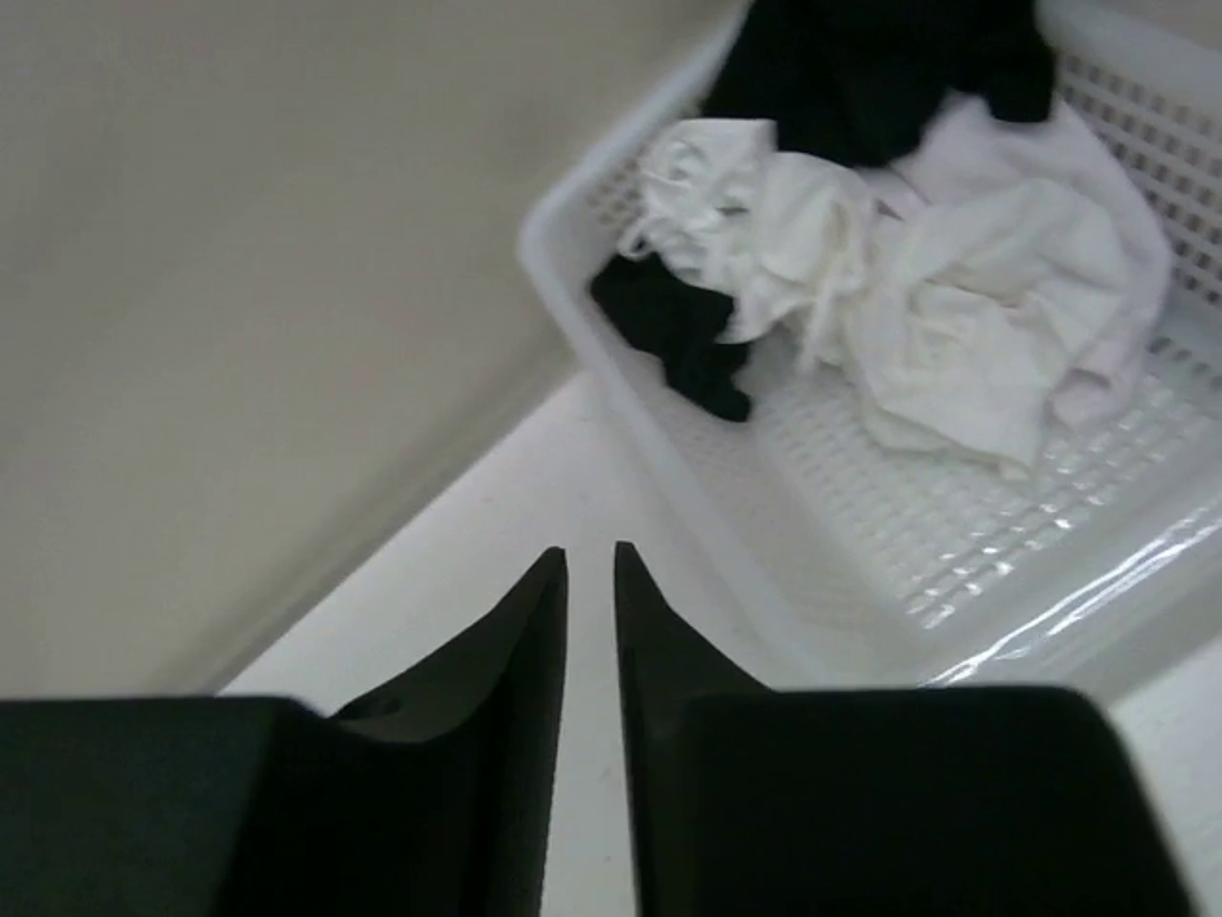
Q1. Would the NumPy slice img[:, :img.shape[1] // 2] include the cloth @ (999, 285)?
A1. no

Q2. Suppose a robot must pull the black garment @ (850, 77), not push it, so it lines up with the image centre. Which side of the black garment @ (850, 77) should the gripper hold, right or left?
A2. left

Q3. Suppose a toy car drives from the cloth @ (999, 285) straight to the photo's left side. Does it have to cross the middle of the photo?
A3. yes

